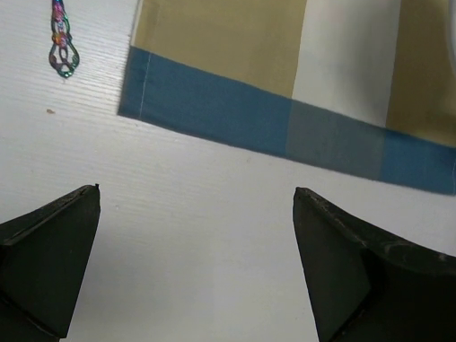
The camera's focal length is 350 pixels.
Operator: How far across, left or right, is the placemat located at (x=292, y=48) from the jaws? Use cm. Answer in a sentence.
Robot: Seen from the wrist camera, the placemat located at (x=292, y=48) is offset from the fingertips by 9.8 cm right.
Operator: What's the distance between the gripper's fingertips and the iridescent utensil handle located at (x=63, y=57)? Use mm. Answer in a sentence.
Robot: The straight-line distance between the gripper tips and the iridescent utensil handle located at (x=63, y=57) is 232 mm.
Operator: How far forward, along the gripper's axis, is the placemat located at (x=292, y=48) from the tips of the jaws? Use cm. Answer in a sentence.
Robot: The axial distance from the jaws to the placemat located at (x=292, y=48) is 25.8 cm.
